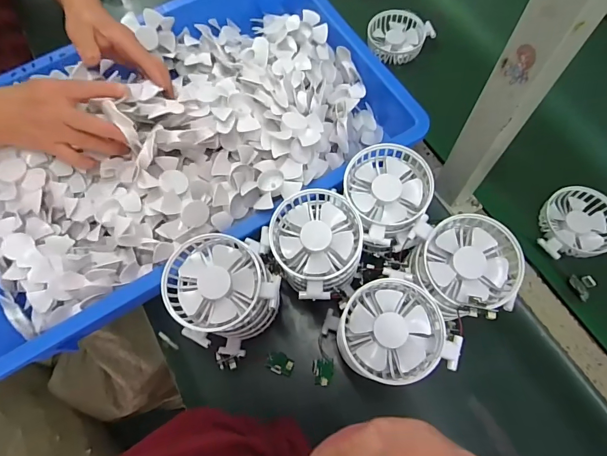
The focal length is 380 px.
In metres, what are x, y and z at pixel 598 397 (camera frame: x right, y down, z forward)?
(0.317, 0.181, 0.395)

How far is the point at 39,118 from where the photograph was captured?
0.435 meters

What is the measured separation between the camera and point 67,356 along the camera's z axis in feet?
2.931

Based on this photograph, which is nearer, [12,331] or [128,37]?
[12,331]

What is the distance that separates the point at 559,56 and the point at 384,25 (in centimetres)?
38.9

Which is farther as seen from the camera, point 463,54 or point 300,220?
point 463,54

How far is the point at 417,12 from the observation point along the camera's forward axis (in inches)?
24.30

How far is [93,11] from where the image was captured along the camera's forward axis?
484 mm

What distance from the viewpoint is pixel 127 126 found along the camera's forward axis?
1.418 feet

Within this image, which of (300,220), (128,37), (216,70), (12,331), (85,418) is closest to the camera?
(300,220)

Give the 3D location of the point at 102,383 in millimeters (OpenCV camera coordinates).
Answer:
(-466, 363, 901)

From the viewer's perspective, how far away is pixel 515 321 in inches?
16.84

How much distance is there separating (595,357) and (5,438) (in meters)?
1.017

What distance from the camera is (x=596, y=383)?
412 millimetres

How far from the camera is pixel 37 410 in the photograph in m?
0.835

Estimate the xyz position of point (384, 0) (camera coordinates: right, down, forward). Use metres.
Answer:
(0.140, -0.392, 0.649)

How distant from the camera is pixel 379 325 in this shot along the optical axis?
13.52 inches

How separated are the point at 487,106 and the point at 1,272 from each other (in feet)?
1.813

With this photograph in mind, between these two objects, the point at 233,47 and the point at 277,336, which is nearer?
the point at 277,336

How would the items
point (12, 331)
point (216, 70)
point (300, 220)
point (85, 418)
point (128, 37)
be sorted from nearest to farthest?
point (300, 220) < point (12, 331) < point (128, 37) < point (216, 70) < point (85, 418)

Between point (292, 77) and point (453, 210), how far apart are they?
277mm

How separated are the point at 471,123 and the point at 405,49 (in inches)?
10.57

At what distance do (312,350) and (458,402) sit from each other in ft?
0.580
